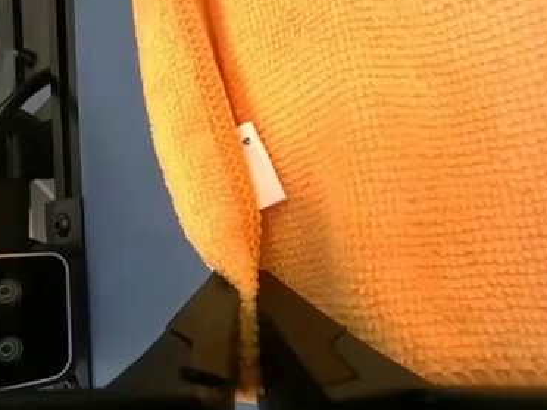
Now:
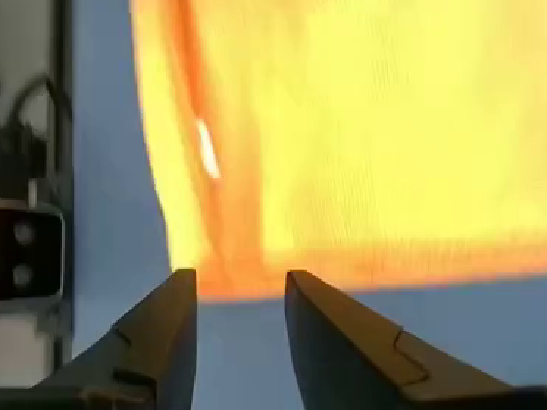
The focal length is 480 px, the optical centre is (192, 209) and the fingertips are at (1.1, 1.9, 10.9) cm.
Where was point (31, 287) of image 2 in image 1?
[22, 364]
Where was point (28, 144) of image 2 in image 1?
[20, 164]
